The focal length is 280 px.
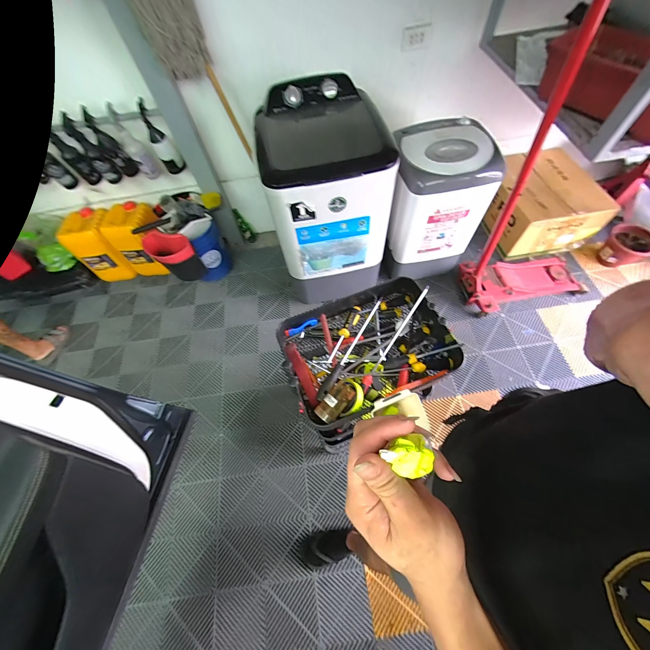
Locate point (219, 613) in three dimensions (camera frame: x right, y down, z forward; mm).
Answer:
(-406, 1110, 1072)

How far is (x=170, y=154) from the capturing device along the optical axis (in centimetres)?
136.7

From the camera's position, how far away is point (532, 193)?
5.020 ft

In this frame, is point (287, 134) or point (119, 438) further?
point (287, 134)

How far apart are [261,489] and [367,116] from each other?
1.65 meters

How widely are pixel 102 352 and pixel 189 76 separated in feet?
4.96

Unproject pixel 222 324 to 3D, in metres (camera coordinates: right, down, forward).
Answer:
(-0.601, -0.003, 1.641)

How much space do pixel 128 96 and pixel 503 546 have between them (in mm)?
1811

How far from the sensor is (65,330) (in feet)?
5.50

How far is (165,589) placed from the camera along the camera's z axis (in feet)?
3.65

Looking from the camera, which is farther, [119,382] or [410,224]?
[119,382]

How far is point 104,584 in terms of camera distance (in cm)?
63.9

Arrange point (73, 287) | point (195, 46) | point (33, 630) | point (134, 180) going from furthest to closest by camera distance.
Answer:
point (73, 287)
point (134, 180)
point (195, 46)
point (33, 630)

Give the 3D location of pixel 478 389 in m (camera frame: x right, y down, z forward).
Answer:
(0.765, 0.322, 1.391)

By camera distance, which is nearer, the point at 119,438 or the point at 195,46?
the point at 119,438

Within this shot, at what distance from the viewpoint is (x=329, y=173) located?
3.062 feet

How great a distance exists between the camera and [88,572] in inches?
24.15

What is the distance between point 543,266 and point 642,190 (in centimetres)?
75.8

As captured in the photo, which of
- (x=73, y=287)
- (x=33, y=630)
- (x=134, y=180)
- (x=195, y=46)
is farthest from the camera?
(x=73, y=287)

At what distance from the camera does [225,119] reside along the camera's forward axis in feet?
4.23

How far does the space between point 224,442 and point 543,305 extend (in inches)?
73.28

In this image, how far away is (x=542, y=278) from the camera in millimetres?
1557

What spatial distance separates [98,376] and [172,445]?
847mm
